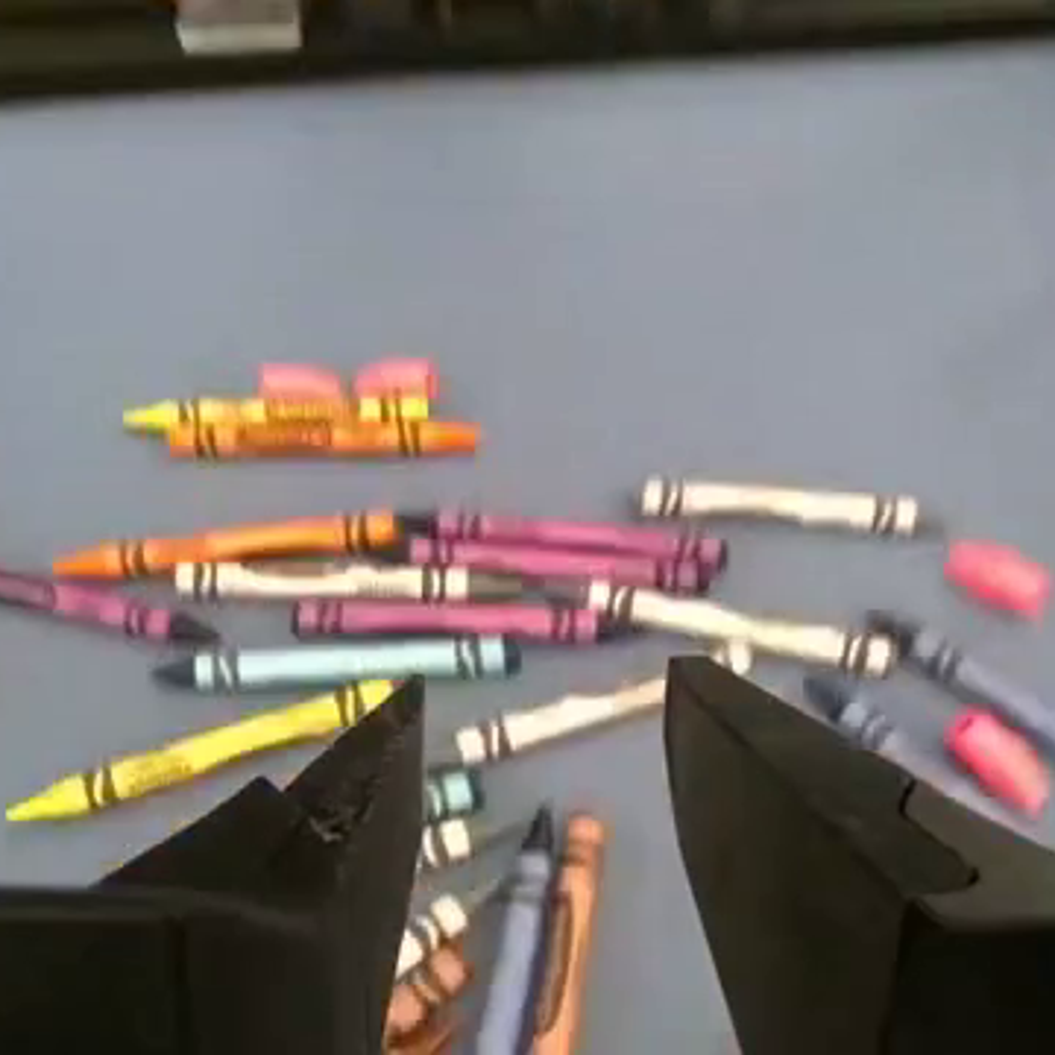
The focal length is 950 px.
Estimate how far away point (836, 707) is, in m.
0.234
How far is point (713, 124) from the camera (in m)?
0.387
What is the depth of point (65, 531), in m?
0.266
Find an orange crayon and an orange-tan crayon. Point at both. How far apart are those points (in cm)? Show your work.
Orange crayon: at (581, 865), depth ≈ 21.0 cm
Orange-tan crayon: at (353, 531), depth ≈ 26.1 cm
Difference across the image ≈ 9.2 cm
Depth difference = 26.1 - 21.0 = 5.1 cm
Distance = √(difference across the image² + depth difference²) = √(9.2² + 5.1²) = 10.5 cm
